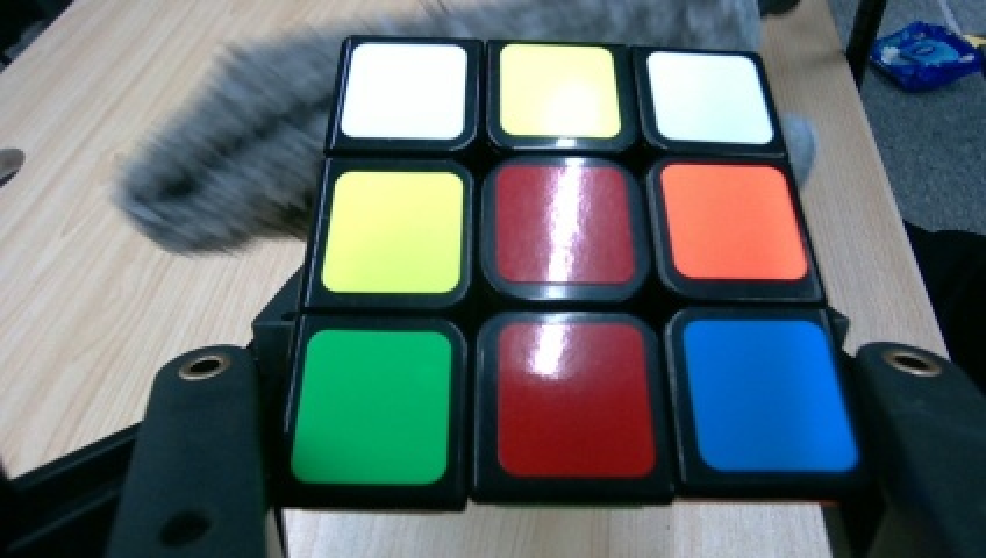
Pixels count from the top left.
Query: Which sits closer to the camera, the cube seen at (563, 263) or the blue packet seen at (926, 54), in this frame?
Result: the cube
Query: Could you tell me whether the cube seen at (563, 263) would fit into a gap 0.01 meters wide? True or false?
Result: false
